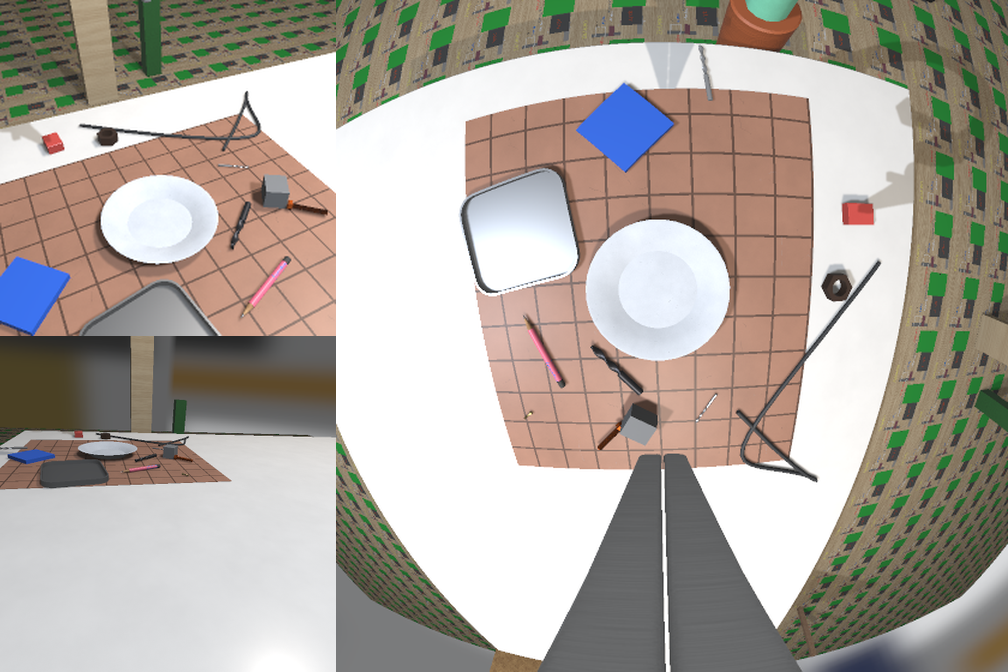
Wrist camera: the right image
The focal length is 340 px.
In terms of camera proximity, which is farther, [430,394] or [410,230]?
[430,394]

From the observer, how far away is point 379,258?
1.159 feet

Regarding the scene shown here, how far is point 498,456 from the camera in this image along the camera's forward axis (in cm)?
46.0

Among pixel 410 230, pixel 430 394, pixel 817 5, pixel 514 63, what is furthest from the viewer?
pixel 817 5

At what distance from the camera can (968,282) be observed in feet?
3.60

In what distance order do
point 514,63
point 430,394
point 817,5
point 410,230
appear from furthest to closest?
point 817,5 > point 430,394 > point 410,230 > point 514,63

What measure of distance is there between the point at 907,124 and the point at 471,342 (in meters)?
0.67

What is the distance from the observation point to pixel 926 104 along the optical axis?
33.62 inches

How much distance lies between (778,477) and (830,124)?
0.51 meters

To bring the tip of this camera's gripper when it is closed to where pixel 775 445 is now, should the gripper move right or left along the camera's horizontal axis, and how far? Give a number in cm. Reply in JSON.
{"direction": "right", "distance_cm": 15.5}

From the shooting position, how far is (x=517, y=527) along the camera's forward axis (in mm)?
518

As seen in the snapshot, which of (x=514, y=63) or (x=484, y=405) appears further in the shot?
(x=484, y=405)

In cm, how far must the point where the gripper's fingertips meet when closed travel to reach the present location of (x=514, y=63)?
45.6

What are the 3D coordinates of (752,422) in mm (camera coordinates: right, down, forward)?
(111, 118, 443)

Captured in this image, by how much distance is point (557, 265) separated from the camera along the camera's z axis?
36.7cm

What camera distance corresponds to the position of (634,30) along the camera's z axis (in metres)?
0.80

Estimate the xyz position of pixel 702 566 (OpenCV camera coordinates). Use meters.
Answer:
(0.007, 0.049, 0.060)

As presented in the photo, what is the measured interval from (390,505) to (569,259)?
75.2cm

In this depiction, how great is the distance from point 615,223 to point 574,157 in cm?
9.3

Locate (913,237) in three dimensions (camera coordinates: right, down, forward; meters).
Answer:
(0.947, -0.388, 1.040)

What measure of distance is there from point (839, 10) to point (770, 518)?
1.66 m

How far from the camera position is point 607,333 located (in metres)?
0.38

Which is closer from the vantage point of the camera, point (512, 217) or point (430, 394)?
point (512, 217)

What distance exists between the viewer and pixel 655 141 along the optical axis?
320 millimetres

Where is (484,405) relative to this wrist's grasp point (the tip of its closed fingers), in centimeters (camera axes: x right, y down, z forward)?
(-27.0, 6.0, 32.6)

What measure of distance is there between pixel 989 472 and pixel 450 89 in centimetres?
321.4

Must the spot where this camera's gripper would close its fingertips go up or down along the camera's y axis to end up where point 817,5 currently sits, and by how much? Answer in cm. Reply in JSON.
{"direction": "up", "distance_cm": 129.0}
